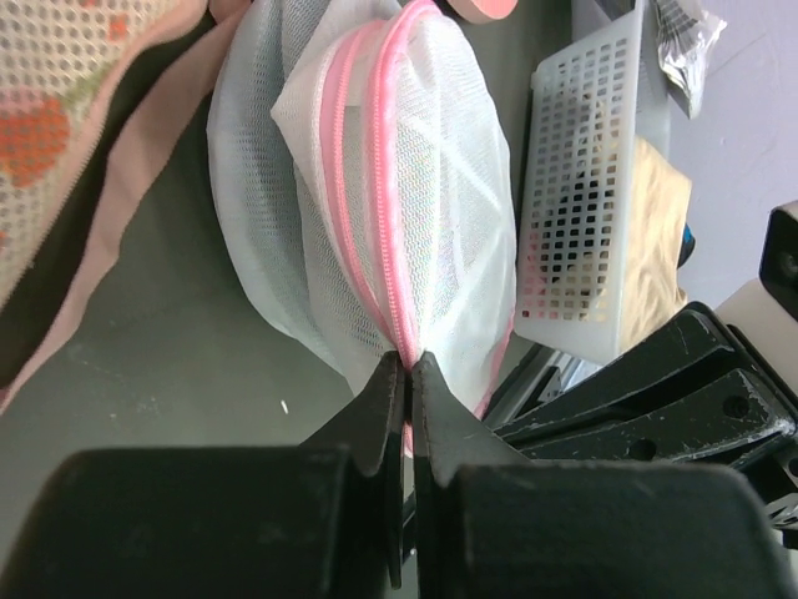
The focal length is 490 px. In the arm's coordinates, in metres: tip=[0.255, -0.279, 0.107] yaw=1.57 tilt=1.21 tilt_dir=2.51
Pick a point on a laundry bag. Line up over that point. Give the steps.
Laundry bag: pixel (397, 159)
Spot straight below the gripper: (348, 357)
Offset right in the image ≈ -0.018 m (as if seen from straight overhead; perspective puts the point's pixel right of the landing spot)
Offset up in the image ≈ 0.056 m
Image right, in the arm's axes = (cos(yaw), sin(yaw)) = (cos(1.57), sin(1.57)) = (0.001, 1.000)
Image up, in the arm's axes = (-sin(yaw), cos(yaw)) = (-1.000, 0.001)
Move = offset right × image right + offset up × image up = -0.018 × (0.001, 1.000) + 0.056 × (-1.000, 0.001) = (-0.056, -0.018) m
New position = tip + move = (0.255, -0.279) + (-0.056, -0.018) = (0.199, -0.297) m
Distance to move = √((-0.056)² + (-0.018)²) = 0.059 m
Lined up before the move (within 0.02 m)? 0.059 ≥ 0.02, so no
